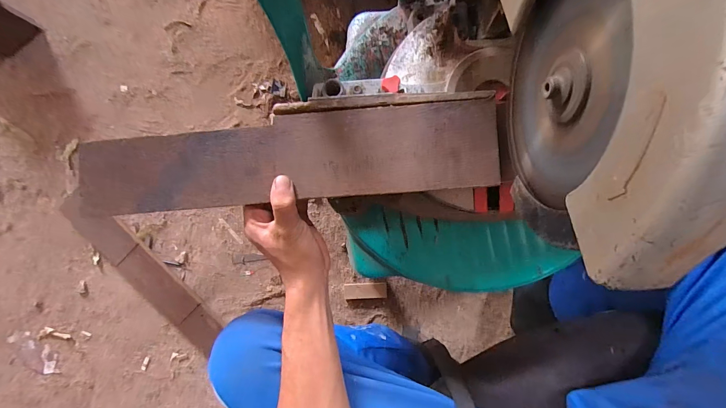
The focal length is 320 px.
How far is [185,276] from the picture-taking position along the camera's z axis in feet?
2.714

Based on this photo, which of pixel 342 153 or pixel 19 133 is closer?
pixel 342 153

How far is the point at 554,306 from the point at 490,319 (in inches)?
10.09

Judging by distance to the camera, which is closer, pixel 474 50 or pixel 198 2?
pixel 474 50

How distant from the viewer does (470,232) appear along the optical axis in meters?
0.364

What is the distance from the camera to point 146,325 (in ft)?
2.765

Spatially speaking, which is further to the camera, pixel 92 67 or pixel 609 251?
pixel 92 67

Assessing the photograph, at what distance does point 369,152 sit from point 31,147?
109.8 cm

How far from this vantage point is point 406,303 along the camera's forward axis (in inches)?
31.74

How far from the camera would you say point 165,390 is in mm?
862

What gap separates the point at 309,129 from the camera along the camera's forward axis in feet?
0.990

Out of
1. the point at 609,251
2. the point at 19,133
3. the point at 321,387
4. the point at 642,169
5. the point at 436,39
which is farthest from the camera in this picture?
the point at 19,133

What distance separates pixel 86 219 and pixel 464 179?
0.926m

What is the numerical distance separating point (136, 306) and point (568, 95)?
1.006 metres

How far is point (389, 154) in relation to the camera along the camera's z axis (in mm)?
298

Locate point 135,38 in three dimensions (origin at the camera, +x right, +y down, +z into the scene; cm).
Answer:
(-62.2, -45.1, 86.4)

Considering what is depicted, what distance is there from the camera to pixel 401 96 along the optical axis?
30.1 cm

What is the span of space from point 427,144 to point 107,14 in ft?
3.376

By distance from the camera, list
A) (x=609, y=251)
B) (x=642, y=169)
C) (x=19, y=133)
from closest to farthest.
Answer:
1. (x=642, y=169)
2. (x=609, y=251)
3. (x=19, y=133)

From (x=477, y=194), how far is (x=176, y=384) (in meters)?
0.951

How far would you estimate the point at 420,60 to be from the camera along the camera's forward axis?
1.103 feet

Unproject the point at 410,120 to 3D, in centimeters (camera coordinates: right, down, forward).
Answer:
(4.5, -7.9, 29.8)

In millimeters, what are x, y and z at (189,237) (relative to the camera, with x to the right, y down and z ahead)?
(-456, 89, 833)
